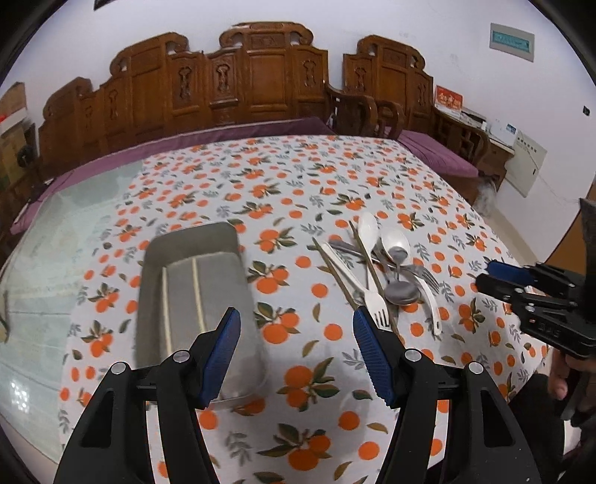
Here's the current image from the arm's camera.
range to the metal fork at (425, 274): 0.276 m
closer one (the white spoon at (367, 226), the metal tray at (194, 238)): The metal tray
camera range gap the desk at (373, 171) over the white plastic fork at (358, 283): 0.241 m
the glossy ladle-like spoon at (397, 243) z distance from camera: 0.317 m
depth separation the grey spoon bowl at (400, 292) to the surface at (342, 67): 0.773 m
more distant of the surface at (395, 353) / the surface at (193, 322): The surface at (193, 322)
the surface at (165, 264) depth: 0.280 m
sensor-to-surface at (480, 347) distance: 0.218 m
